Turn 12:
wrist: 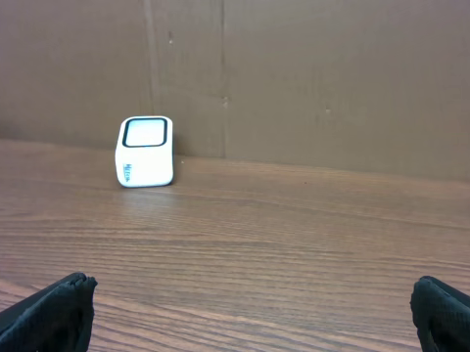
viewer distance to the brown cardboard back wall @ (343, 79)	0.54 metres
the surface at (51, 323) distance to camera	0.08 metres
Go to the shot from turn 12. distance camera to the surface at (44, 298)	0.08 metres
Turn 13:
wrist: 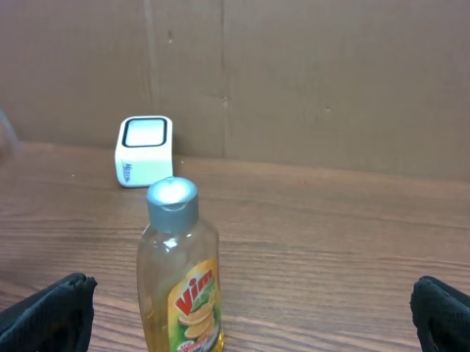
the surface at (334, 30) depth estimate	0.51 metres
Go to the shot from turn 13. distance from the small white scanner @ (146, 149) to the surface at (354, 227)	0.34 metres
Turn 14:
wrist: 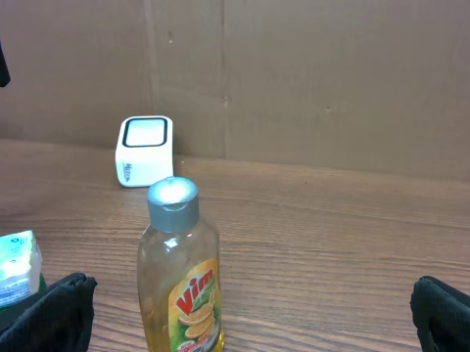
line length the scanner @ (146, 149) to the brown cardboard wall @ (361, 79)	0.38 metres
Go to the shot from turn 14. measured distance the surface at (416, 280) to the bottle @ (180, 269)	0.28 metres
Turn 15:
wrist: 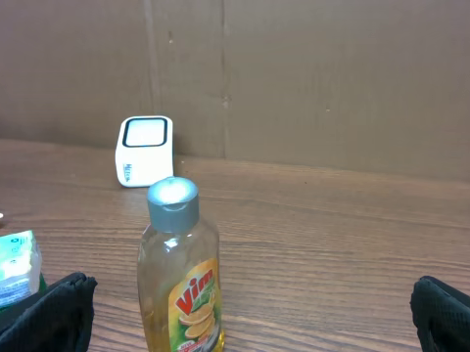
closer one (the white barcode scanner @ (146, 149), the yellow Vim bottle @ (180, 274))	The yellow Vim bottle
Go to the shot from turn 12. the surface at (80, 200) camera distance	0.51 metres
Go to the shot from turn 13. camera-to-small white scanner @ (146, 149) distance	0.53 metres
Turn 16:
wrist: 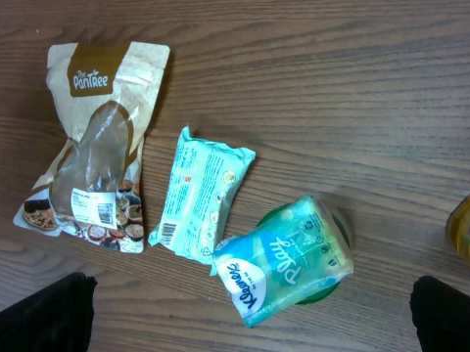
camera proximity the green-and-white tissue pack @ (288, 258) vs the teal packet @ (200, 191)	The green-and-white tissue pack
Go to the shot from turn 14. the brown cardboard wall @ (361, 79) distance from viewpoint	0.53 metres
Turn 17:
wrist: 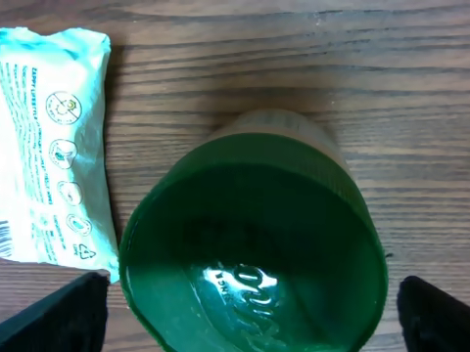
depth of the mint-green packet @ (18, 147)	0.14 metres
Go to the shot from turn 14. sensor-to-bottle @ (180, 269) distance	0.20 metres
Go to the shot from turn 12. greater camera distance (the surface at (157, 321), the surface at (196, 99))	The surface at (196, 99)
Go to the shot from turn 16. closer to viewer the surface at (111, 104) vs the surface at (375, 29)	The surface at (375, 29)
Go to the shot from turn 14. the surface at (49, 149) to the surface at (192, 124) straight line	0.32 metres
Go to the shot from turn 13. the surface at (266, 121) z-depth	0.61 metres
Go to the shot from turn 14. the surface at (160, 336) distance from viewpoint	0.23 metres
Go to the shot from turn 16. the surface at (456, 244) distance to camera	0.22 metres
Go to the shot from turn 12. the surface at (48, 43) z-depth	0.65 metres
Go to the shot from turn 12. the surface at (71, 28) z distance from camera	0.62 metres
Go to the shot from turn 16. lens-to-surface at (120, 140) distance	0.34 metres
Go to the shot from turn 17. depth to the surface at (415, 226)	0.15 metres
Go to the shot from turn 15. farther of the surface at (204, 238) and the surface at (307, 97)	The surface at (307, 97)
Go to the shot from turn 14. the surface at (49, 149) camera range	0.71 metres
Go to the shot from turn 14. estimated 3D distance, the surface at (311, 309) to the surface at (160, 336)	0.15 metres
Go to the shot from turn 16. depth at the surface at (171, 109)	0.35 metres
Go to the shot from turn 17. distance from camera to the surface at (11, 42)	0.13 metres
